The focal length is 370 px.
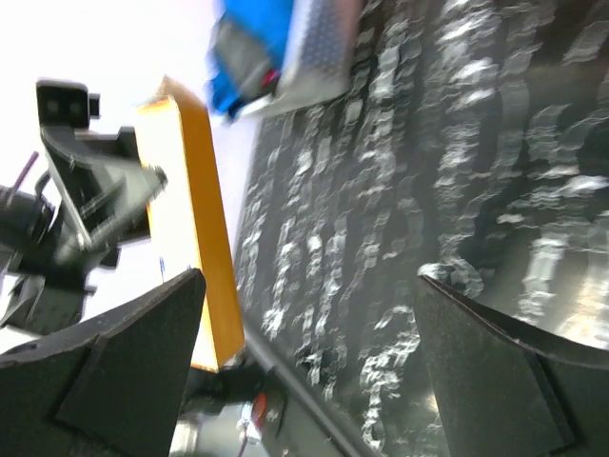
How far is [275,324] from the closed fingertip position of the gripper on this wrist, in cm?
48.5

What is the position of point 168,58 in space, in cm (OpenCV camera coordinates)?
(-27.8, -34.7, 73.7)

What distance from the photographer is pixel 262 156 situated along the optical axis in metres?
0.76

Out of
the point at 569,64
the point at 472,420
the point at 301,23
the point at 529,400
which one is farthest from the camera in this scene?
the point at 301,23

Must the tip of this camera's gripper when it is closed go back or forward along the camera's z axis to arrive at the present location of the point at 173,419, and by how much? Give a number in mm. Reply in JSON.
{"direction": "back", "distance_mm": 33}

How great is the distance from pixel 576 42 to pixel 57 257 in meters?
0.47

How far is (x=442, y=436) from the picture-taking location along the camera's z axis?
31.8cm

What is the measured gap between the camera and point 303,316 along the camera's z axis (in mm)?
541

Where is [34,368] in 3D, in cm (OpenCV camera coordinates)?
(-4.4, 2.2, 5.9)

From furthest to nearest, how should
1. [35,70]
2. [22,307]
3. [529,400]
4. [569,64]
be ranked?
1. [35,70]
2. [22,307]
3. [569,64]
4. [529,400]

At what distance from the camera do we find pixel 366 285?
1.409 feet

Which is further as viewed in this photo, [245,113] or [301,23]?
[245,113]

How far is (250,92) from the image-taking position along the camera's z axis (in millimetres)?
529

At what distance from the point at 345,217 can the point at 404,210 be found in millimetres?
104

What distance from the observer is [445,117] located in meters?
0.36

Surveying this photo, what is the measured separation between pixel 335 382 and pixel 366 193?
0.23 m

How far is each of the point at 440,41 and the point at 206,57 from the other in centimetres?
54.6

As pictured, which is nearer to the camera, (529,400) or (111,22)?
(529,400)

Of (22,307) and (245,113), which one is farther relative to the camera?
(245,113)

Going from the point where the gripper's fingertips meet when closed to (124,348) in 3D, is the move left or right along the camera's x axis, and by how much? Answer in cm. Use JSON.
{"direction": "left", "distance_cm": 4.1}

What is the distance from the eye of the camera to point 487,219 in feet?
1.01

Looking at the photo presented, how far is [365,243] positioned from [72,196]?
0.976 feet

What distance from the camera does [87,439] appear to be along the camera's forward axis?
7.3 cm

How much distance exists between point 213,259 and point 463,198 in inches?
8.75

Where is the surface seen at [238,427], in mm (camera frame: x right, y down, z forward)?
(-127, 354, 670)

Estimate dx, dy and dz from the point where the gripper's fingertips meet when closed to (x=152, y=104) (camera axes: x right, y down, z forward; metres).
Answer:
(-0.099, -0.102, 0.090)

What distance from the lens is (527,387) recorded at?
2.65 inches
